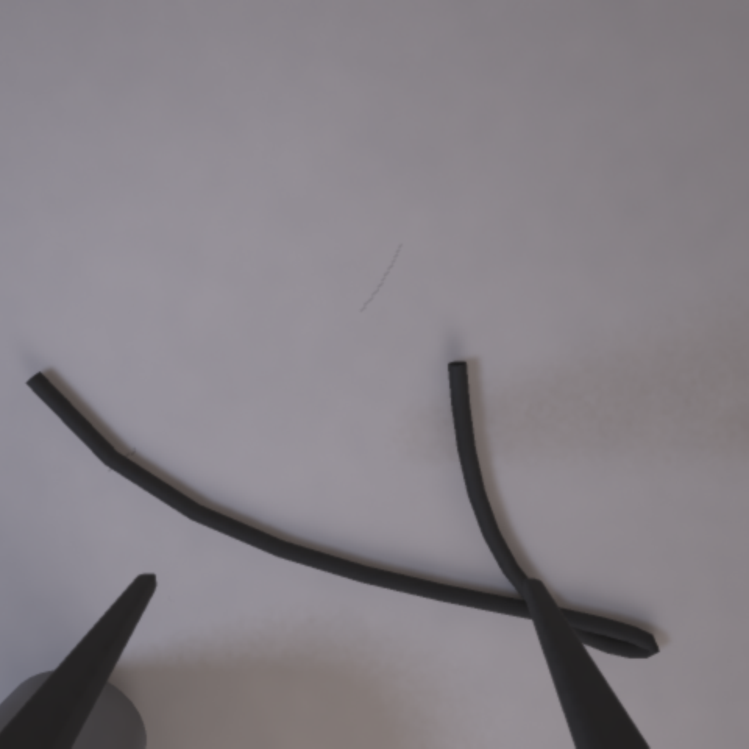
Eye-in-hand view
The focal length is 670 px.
Q1. Within 0.03 m, is the end effector aimed at the point at [375, 280]? Return a boolean.
A1. false

Q2. Estimate how much forward motion is left before the fingertips come level with the point at [375, 280].
A2. 0.067 m

